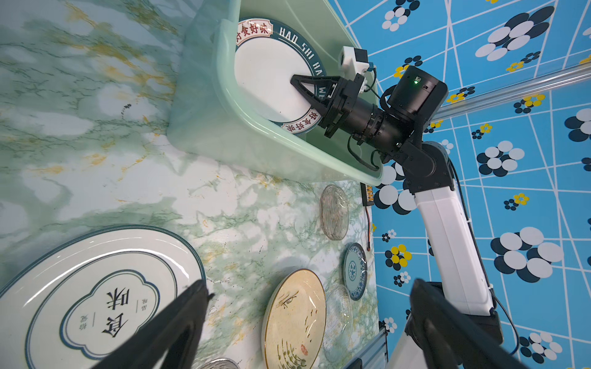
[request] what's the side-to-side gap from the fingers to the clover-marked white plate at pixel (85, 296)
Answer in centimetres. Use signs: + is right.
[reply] -22.6
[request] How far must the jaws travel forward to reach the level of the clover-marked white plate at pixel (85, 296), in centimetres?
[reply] 7.7
